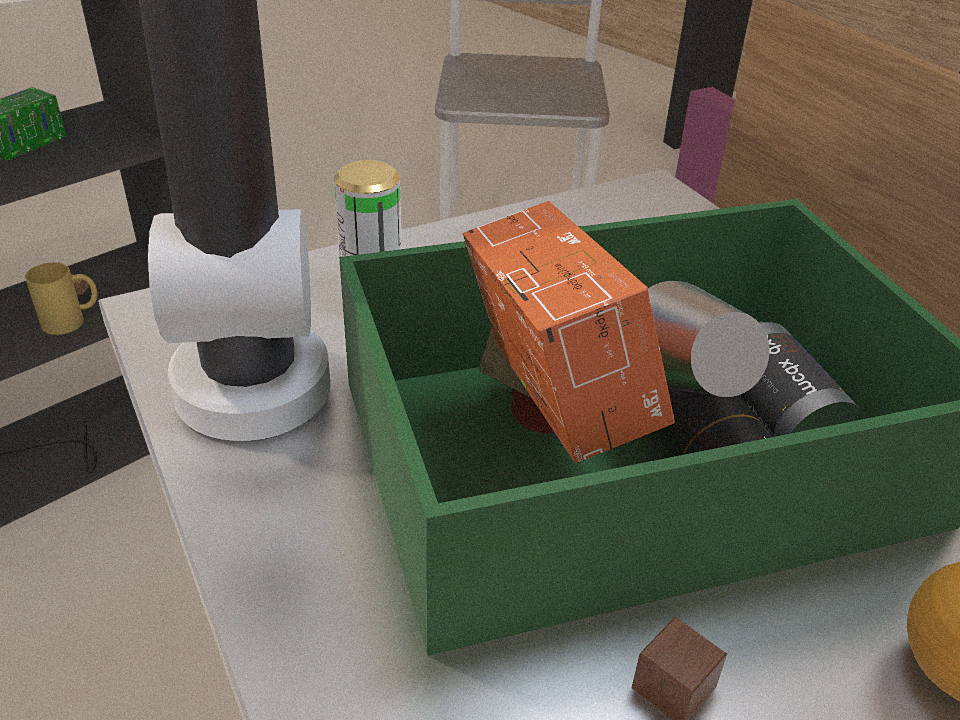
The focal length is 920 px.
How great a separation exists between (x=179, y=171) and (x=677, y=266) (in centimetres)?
39.3

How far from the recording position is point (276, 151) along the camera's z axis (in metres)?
3.094

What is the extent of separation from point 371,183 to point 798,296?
363 millimetres

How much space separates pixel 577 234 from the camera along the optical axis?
558 millimetres

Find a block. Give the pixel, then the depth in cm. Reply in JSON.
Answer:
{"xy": [678, 670], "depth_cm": 50.1}

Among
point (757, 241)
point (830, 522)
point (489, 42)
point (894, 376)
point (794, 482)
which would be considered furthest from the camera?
point (489, 42)

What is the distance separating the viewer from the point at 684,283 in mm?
627

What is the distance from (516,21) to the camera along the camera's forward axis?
4230mm

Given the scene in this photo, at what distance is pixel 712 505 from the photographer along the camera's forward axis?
0.535 meters

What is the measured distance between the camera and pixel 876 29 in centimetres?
313.6

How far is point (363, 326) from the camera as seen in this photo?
1.961ft

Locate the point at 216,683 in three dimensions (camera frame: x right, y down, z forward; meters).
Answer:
(-0.439, 0.539, 1.525)

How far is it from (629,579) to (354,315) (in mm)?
252

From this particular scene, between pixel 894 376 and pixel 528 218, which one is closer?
pixel 528 218

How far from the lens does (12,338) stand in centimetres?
170.4

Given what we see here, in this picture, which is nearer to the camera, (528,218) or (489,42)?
(528,218)

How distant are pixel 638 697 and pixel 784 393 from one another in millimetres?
250

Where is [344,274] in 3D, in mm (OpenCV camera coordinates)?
(-96, -61, 648)
